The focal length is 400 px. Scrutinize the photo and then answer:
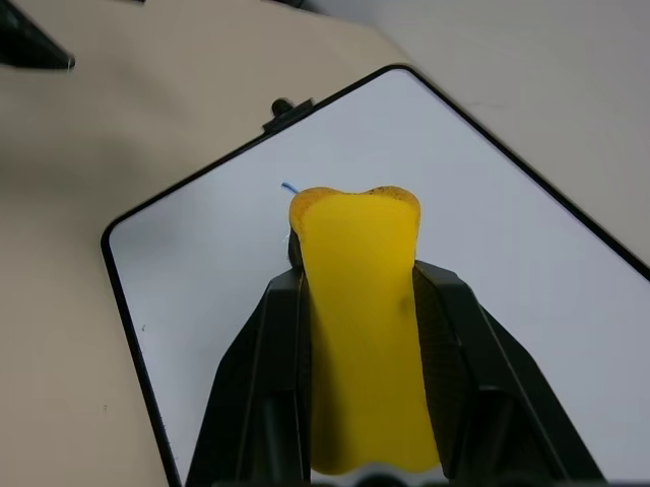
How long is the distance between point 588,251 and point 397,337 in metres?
0.112

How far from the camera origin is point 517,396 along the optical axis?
6.2 centimetres

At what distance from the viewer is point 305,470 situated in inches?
2.60

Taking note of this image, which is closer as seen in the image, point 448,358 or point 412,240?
point 448,358

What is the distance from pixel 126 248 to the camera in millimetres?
211

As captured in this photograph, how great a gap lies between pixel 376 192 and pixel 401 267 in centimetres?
2.3

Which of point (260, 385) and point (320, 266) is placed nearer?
point (260, 385)

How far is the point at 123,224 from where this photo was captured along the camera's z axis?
0.719 feet

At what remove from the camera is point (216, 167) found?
229 millimetres

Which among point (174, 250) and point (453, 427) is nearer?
point (453, 427)

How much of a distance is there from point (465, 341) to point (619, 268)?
0.411 feet

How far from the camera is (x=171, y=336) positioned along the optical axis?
0.602 ft

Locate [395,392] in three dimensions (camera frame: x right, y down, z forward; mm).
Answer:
(17, 33, 87)

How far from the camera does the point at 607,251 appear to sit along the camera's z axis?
15.6cm

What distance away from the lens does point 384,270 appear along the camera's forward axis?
9.7 centimetres

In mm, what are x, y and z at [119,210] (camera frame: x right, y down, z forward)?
(-122, -20, 242)

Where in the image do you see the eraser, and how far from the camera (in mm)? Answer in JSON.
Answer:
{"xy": [356, 335], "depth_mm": 91}
